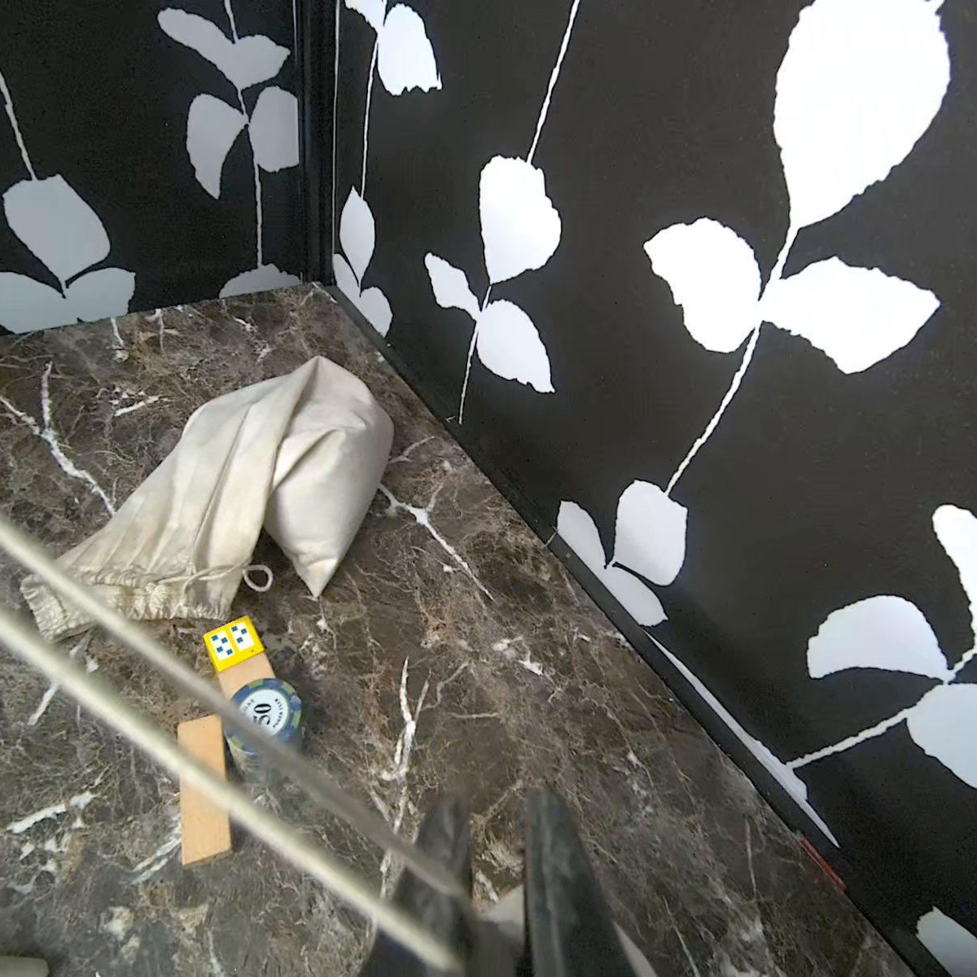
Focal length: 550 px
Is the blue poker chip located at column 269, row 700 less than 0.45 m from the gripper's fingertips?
yes
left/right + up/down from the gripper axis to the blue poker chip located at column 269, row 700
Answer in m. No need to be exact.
left by 0.13 m; down by 0.14 m
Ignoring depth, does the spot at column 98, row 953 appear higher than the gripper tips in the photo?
no
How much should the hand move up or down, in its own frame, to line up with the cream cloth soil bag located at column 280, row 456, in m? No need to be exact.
down by 0.06 m
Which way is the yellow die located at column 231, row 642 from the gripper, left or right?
left
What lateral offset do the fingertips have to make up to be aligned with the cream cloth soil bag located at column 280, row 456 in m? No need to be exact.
left by 0.15 m
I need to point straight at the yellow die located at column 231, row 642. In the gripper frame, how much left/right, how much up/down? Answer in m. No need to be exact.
left by 0.17 m; down by 0.15 m
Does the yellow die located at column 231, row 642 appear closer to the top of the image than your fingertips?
yes
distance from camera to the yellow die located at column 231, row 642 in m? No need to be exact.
0.36 m
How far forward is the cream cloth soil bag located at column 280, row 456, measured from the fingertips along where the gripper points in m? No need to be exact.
0.29 m
